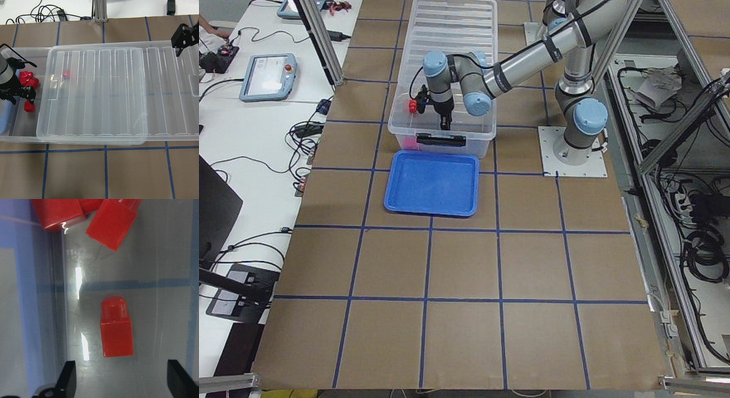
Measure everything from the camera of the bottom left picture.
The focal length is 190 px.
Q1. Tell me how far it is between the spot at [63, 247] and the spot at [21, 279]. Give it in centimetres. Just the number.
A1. 6.5

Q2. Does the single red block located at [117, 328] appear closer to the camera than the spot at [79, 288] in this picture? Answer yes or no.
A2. yes

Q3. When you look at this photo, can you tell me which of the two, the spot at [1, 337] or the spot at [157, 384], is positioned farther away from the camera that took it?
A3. spot at [157, 384]

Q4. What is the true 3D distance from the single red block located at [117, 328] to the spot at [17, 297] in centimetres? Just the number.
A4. 9.4

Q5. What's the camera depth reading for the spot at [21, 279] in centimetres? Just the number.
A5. 16.2

